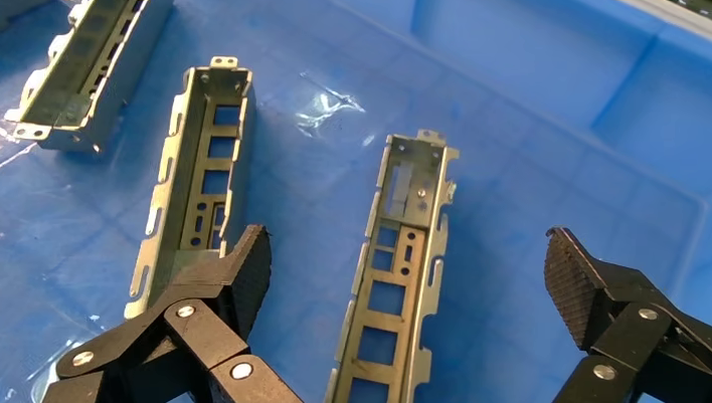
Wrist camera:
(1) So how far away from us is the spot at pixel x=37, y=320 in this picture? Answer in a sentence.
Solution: It's 7.2in away.
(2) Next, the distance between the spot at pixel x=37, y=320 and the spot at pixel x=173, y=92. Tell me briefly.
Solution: Roughly 5.0in.
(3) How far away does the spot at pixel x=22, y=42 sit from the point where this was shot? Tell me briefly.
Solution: 10.1in, roughly.
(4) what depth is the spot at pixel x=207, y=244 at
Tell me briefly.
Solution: Approximately 7.6in.
